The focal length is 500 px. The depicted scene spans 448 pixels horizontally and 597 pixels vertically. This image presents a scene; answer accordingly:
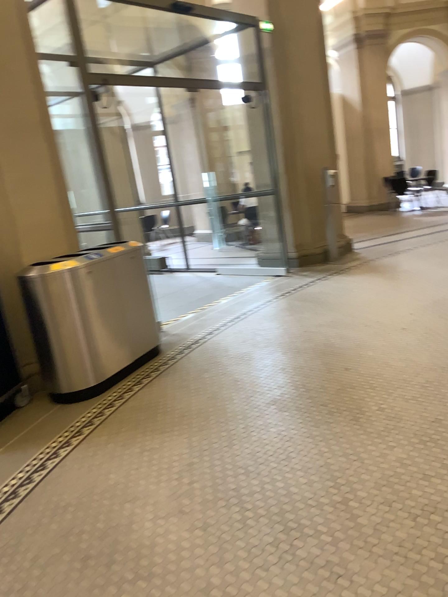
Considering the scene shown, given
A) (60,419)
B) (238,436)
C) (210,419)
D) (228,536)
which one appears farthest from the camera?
(60,419)

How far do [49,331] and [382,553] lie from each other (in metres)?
2.58

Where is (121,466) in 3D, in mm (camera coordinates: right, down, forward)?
(-558, 915, 2670)

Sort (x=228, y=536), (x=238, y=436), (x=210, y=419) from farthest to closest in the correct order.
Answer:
(x=210, y=419) > (x=238, y=436) > (x=228, y=536)

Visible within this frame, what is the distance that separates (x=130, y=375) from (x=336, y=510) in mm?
2243

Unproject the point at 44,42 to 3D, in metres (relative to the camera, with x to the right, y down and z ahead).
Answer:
(-1.55, -2.18, 4.24)

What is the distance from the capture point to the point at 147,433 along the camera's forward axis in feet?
9.80

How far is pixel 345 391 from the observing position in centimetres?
312

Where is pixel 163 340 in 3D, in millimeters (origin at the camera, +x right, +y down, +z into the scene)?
(-584, 415, 4703)

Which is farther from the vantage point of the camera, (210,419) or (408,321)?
(408,321)

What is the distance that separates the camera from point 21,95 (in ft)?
12.7

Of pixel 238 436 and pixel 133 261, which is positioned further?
pixel 133 261

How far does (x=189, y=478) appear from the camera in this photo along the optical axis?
2.47m

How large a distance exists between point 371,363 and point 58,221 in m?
2.78

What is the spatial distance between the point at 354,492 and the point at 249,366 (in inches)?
66.4

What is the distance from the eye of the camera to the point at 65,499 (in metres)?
2.45

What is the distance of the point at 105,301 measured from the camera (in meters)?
3.84

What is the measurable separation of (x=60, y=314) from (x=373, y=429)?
218cm

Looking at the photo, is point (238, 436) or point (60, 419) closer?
point (238, 436)

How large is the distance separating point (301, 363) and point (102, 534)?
1948 millimetres

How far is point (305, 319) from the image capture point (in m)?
4.67

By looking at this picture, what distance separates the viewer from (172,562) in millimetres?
1938

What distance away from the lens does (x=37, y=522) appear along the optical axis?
91.0 inches
